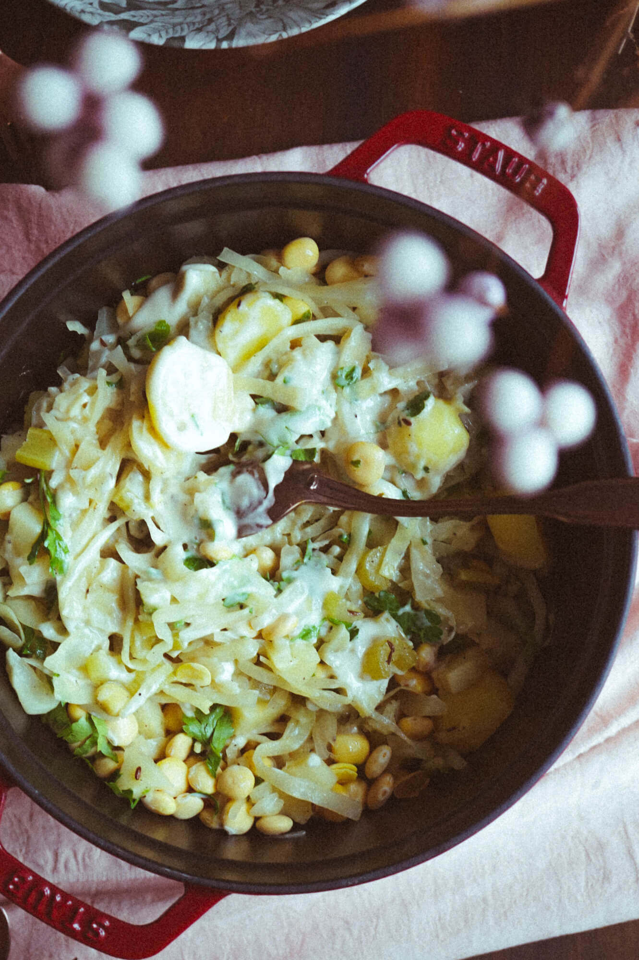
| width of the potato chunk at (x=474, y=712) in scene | 1.0 inches |
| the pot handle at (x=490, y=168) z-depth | 17.5 inches |
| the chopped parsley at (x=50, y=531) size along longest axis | 1.6 inches |
